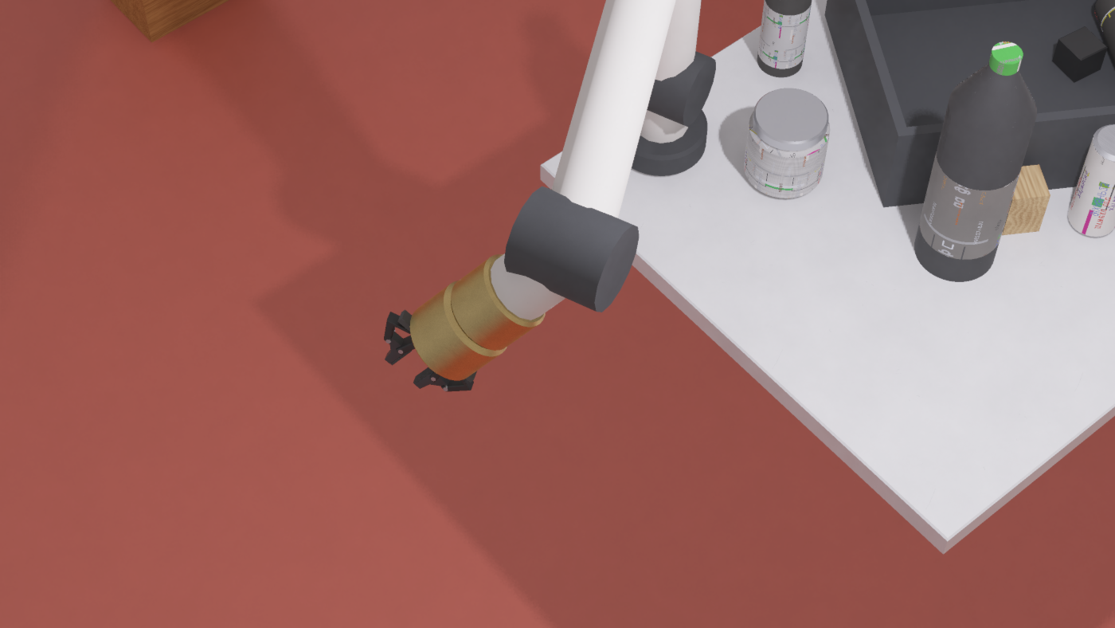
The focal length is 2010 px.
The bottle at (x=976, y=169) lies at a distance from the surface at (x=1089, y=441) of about 1.2 m.
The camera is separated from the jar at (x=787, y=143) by 2.2 m.
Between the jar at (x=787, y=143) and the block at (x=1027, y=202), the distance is 0.3 m.
